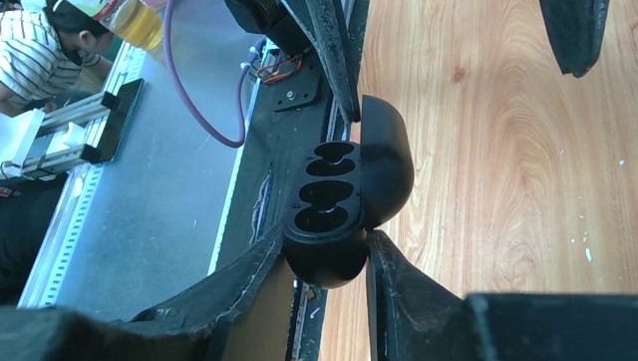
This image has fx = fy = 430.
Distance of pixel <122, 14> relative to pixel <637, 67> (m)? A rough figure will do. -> The real-world distance between pixel <637, 67> and pixel <122, 14> is approximately 0.77 metres.
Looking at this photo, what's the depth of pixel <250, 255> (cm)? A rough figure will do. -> Relative to the camera, pixel <250, 255> sits at a depth of 11 centimetres.
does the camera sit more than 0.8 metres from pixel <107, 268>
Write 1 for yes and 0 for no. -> 0
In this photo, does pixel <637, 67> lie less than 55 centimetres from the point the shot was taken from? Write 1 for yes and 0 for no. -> 1
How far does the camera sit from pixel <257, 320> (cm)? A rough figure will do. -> Measured from the camera, pixel <257, 320> is 9 centimetres away.
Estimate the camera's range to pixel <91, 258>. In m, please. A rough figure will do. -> Seen from the camera, pixel <91, 258> lies at a depth of 0.66 metres.
